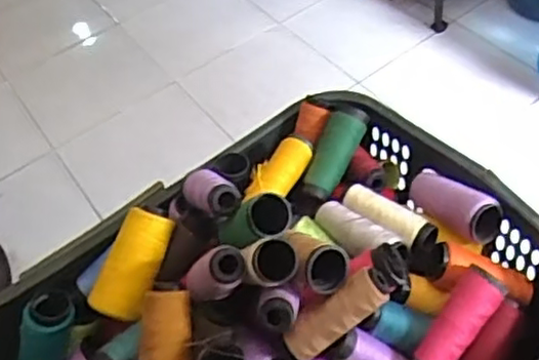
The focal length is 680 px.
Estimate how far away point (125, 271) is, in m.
0.667
